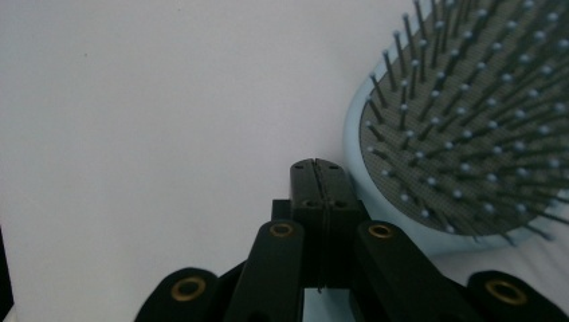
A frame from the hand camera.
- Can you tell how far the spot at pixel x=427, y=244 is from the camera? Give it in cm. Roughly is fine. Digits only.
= 8
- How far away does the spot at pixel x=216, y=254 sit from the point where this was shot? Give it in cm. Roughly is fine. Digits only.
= 12
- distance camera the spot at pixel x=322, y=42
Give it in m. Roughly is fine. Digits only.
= 0.13
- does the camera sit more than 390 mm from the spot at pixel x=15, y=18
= Nope.
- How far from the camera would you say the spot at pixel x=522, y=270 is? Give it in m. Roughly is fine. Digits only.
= 0.09
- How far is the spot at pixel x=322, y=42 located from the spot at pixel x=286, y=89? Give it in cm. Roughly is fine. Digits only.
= 3
